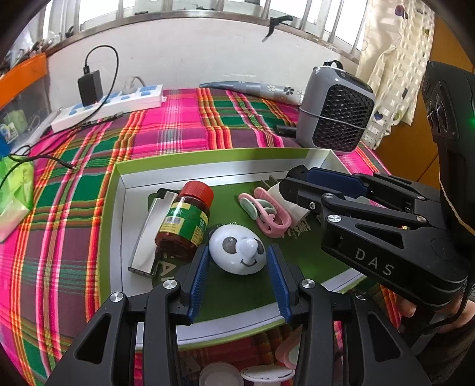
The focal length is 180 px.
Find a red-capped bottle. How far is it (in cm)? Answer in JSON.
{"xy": [180, 235], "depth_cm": 11.1}
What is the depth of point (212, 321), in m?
0.10
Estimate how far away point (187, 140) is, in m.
0.22
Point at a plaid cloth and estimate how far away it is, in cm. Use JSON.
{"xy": [236, 122], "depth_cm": 27.3}
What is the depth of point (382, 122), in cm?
60.9
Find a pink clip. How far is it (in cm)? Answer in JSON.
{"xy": [272, 227], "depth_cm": 14.2}
